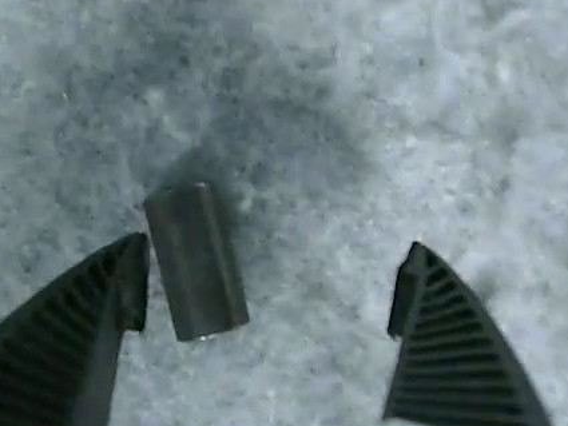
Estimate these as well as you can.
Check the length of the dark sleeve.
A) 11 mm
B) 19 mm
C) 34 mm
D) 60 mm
C
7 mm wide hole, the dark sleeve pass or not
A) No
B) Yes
A
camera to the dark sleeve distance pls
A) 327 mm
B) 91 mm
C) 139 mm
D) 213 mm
C
